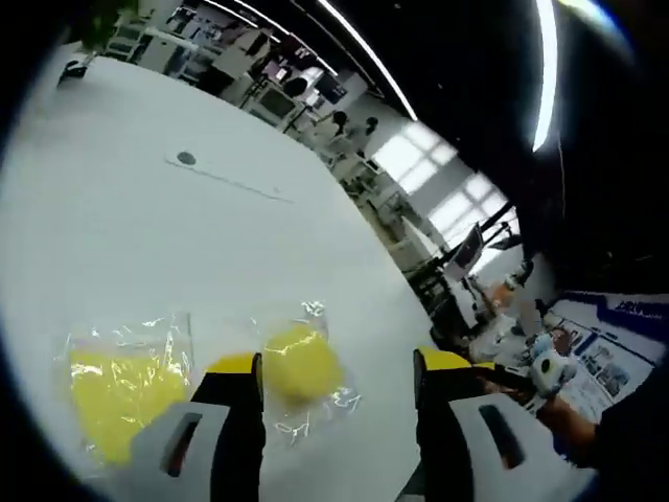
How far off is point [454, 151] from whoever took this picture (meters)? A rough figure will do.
4.29 meters
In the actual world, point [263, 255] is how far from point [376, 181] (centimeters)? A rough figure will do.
473 centimeters
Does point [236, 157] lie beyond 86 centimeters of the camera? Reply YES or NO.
NO
